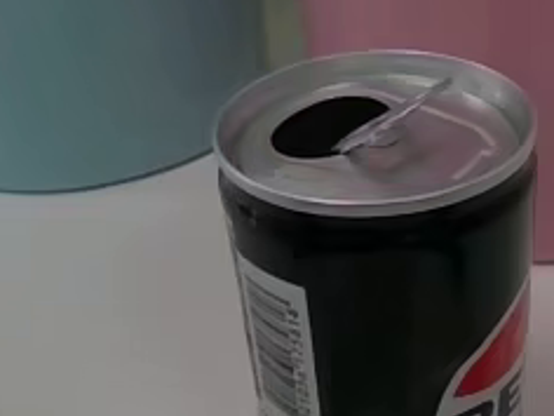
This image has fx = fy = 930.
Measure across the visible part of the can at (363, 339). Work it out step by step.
Physical size ≈ 4.8 cm
Opposite edges: (248, 349), (527, 327)
Apparent size = sqrt((527 - 248)^2 + (349 - 327)^2) = 280 px
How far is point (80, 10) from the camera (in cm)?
29.9
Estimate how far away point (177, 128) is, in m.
0.34
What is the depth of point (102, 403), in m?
0.25
